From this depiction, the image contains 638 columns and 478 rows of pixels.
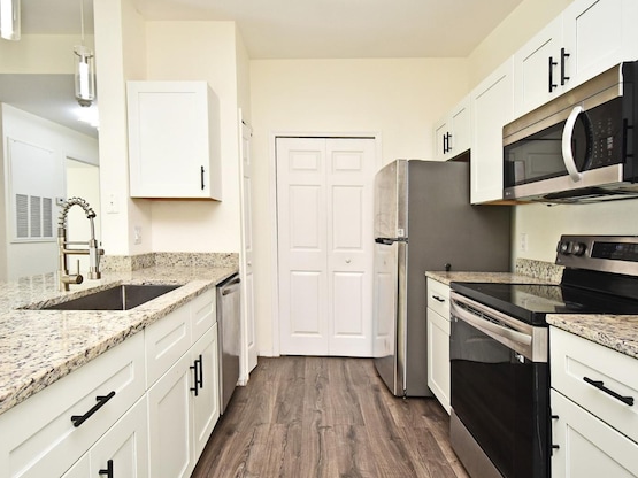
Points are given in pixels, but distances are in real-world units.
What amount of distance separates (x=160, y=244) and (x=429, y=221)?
1982mm

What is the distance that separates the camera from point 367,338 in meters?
3.39

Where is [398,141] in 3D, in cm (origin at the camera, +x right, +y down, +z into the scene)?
(72, -89, 332)

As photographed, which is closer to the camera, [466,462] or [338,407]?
[466,462]

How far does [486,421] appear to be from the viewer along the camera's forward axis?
5.09 ft

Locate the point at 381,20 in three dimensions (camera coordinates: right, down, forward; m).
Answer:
(0.45, -1.61, 2.65)

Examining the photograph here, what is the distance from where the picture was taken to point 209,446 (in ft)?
6.51

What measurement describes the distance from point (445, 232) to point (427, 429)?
124 cm

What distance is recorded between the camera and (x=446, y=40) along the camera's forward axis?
9.74 ft

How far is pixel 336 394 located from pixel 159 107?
234 centimetres

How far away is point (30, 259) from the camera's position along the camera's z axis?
13.0ft

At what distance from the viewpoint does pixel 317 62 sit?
3284 mm

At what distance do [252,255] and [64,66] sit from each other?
210cm

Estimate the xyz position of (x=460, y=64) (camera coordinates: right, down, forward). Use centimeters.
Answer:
(127, -157, 329)

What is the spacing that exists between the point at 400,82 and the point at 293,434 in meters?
2.97

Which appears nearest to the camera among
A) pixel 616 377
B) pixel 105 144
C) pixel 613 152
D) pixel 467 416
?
pixel 616 377

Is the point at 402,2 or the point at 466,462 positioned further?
the point at 402,2

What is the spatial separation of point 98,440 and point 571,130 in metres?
1.77

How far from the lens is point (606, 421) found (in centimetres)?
101

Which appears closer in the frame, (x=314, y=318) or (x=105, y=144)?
(x=105, y=144)

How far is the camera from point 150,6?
2.45 metres

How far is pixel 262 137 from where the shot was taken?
3305 millimetres

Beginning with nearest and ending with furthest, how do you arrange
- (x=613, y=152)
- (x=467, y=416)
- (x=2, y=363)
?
(x=2, y=363), (x=613, y=152), (x=467, y=416)
